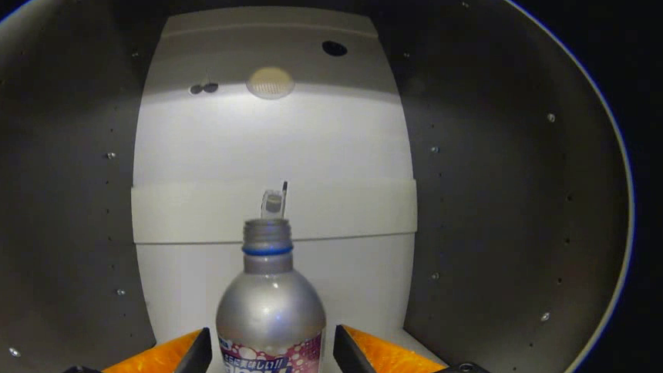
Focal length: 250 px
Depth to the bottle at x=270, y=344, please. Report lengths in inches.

3.3

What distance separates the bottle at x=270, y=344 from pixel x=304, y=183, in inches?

7.6

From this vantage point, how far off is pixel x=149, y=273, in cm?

19.8

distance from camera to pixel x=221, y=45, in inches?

10.8

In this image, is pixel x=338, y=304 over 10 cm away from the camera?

Yes.

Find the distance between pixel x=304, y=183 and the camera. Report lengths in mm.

260

